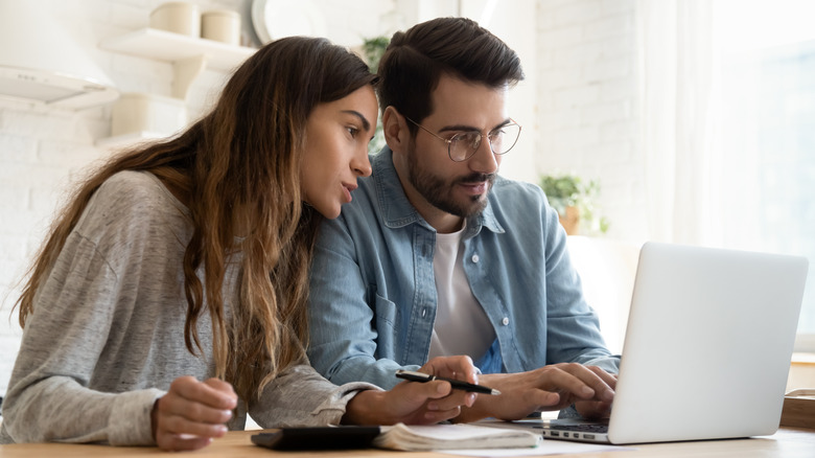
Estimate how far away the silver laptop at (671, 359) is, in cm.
102.1
